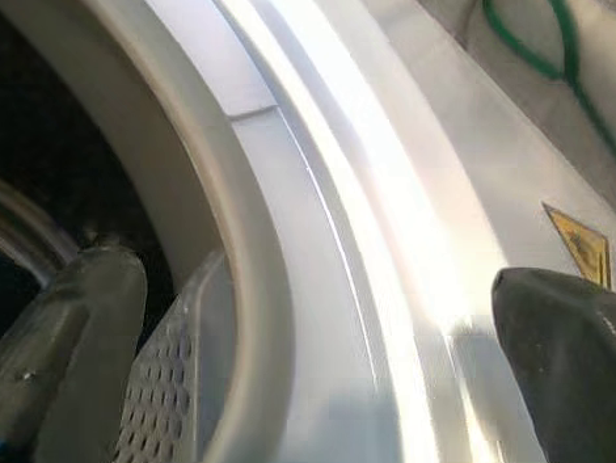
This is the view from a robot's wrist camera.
How far does the point at (71, 350) lie from the point of view of this shot?
=> Looks like 0.065 m.
Can you tell how much farther the camera is from the point at (250, 453) than from the point at (599, 306)?
=> About 0.030 m further away.
Between the point at (250, 453) and the point at (71, 350), what's the distance?
=> I get 0.055 m.
Distance of the point at (328, 207) from the lens?
=> Roughly 0.154 m.
Camera distance of the point at (532, 219)?
=> Roughly 0.189 m from the viewpoint.
If you stretched a string from the point at (328, 207) straight to the point at (532, 219), how long would it be?
=> Best guess: 0.080 m.
So which is further, the point at (368, 83) or the point at (344, 228)?
=> That's the point at (368, 83).
